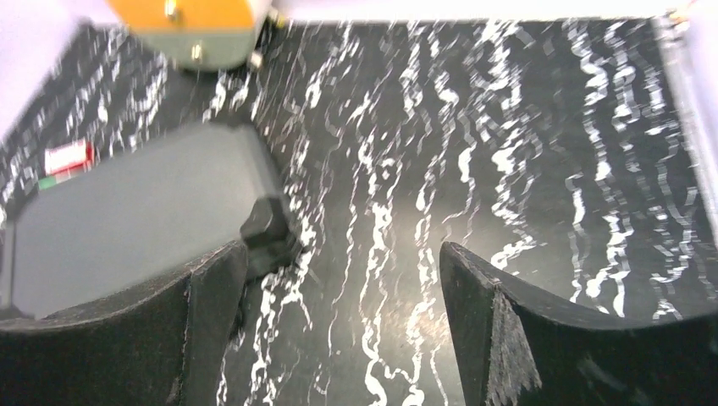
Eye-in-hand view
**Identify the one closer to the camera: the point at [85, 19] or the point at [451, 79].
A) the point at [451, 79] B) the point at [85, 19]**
A

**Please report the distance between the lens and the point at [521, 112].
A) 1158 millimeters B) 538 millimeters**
B

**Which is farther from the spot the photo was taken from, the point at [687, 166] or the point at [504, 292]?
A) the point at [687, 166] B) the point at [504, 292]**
A

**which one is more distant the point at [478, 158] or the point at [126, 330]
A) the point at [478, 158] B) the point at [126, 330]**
A

